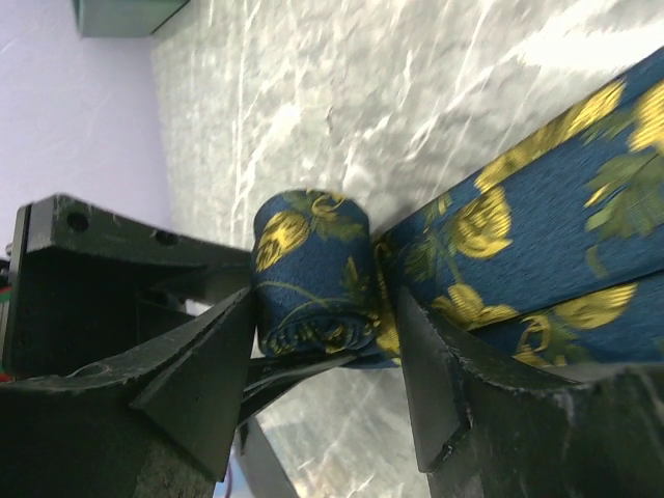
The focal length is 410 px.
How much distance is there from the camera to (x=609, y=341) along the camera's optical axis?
0.303ft

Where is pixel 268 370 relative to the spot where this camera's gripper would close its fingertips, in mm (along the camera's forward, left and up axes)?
(9, 23, -30)

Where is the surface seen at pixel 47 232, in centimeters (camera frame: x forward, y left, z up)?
(13.5, 9.8, 0.5)

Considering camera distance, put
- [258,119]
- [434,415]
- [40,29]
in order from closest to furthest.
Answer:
[434,415] → [258,119] → [40,29]

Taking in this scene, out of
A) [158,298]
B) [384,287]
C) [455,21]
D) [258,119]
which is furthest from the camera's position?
[258,119]

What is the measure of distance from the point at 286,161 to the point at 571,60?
17.1 centimetres

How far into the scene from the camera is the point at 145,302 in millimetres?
180

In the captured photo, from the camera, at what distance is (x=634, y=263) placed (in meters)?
0.084

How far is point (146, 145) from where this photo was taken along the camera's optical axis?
64.6cm

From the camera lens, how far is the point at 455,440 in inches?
2.89

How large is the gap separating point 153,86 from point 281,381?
0.592m

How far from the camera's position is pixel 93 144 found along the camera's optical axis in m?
0.611

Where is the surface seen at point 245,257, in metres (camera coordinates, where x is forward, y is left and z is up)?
(0.182, 0.042, -0.005)

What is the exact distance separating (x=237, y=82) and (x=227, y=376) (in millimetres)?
242

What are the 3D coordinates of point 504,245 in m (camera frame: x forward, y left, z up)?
(0.110, -0.045, 0.000)

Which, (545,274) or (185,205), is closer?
(545,274)

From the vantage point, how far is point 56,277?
0.143 m

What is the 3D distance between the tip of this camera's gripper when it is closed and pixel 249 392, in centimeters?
5.8

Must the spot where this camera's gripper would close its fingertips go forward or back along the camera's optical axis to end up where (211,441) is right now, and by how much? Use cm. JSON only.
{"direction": "back", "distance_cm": 5.0}

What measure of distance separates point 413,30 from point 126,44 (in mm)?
599

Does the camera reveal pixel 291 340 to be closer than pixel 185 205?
Yes

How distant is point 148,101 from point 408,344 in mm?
644

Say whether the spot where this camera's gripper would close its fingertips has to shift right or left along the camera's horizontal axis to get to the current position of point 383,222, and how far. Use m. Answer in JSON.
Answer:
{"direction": "right", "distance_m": 0.023}

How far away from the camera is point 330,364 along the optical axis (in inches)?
6.83

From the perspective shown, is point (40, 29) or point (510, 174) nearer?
point (510, 174)

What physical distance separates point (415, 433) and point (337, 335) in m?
0.044

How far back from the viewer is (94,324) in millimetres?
153
